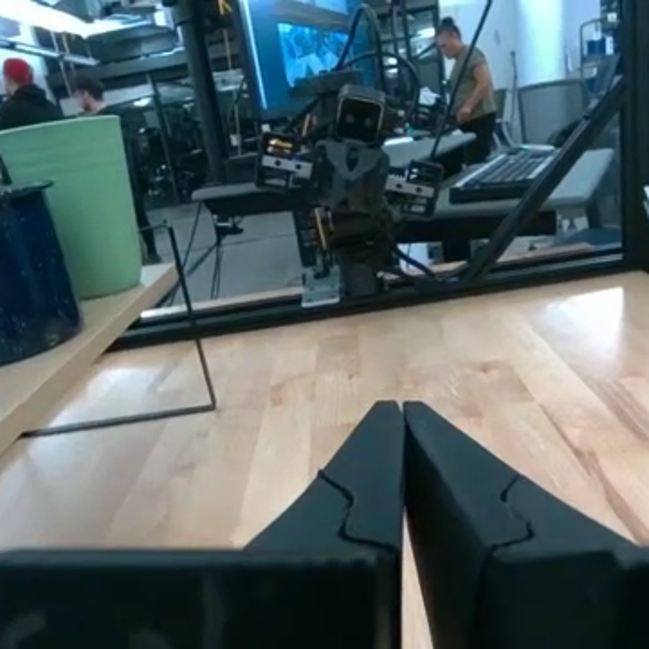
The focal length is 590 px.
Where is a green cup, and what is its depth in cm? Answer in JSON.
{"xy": [65, 152], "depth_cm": 38.5}
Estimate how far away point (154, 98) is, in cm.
406.0
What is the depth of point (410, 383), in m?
0.549
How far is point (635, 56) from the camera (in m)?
0.671
